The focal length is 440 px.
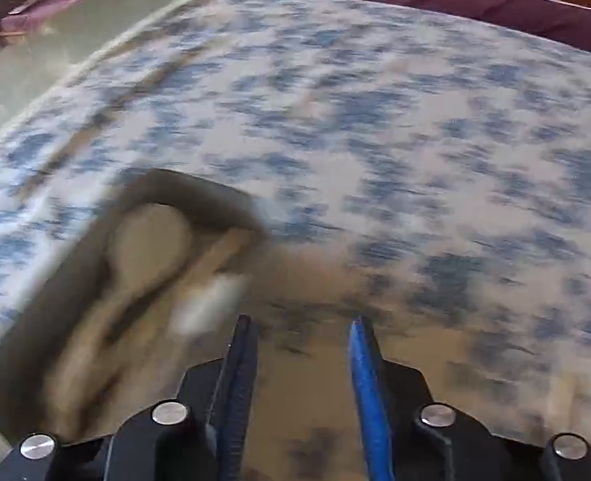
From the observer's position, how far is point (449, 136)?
381 millimetres

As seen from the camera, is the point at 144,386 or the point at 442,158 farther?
the point at 442,158

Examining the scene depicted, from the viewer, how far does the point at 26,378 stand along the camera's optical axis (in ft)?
0.804

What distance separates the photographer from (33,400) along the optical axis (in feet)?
0.816

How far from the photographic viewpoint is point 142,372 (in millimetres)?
251

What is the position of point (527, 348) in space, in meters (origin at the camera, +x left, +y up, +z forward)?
(-0.148, -0.070, 0.247)

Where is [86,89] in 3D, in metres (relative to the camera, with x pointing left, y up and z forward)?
(0.281, 0.199, 0.517)

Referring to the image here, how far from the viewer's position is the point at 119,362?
0.842ft

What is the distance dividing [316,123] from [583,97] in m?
0.321

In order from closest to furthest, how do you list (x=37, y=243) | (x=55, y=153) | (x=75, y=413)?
(x=75, y=413)
(x=37, y=243)
(x=55, y=153)

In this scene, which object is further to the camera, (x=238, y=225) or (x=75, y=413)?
(x=238, y=225)

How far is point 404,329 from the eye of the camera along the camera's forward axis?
0.880 ft

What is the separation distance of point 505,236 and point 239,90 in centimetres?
31.5

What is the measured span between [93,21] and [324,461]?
84.1 cm

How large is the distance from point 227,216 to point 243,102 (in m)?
0.188

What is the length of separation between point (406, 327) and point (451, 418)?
0.639 feet

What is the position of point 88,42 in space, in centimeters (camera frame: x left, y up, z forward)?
(35.8, 33.5, 63.7)

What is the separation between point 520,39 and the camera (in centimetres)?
50.6

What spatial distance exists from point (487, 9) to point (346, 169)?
2.540 feet

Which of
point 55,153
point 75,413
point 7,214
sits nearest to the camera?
point 75,413

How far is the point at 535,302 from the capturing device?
0.267 m

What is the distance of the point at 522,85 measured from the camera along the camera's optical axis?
0.431 meters

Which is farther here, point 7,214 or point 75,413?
point 7,214
